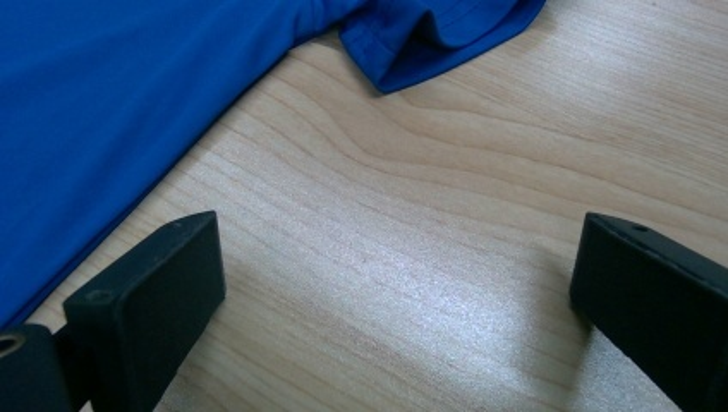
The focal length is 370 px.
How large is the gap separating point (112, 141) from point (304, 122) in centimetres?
6.1

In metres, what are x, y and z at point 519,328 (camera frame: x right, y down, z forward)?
(0.040, 0.031, 0.094)

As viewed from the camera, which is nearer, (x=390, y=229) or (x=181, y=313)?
(x=181, y=313)

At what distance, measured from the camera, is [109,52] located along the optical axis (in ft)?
0.446

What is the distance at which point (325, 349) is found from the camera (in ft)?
0.304

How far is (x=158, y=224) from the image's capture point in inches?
4.30

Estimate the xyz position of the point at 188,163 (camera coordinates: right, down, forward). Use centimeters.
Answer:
(-5.6, -1.3, 11.8)

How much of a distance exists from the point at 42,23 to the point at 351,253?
0.506 ft

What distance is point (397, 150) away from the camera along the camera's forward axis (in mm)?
120

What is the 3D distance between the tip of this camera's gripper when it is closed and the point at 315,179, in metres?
0.028

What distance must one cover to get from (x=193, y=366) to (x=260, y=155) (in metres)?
0.063

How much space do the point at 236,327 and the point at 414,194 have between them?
0.061 meters

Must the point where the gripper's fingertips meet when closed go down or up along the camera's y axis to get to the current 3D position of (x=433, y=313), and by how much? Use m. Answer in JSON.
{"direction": "down", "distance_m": 0.021}

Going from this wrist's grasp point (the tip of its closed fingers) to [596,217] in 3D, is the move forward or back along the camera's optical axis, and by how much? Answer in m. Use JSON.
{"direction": "back", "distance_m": 0.033}

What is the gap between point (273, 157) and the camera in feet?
0.390

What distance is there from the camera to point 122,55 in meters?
0.135

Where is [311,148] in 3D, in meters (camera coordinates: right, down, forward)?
(-0.017, -0.018, 0.120)

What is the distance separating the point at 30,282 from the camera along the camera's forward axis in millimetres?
100

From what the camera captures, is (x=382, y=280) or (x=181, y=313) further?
(x=382, y=280)

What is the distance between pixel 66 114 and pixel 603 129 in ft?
0.588

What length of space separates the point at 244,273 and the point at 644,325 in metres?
0.090

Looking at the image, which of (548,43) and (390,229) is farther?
(548,43)

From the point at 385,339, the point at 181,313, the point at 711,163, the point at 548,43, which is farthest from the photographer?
the point at 548,43

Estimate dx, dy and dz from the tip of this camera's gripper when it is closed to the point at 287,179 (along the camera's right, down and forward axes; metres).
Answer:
(-0.032, -0.015, 0.003)

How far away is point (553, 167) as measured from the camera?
0.116 metres

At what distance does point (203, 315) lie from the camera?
7.7 cm

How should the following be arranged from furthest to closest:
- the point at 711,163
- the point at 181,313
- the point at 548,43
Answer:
the point at 548,43 > the point at 711,163 > the point at 181,313
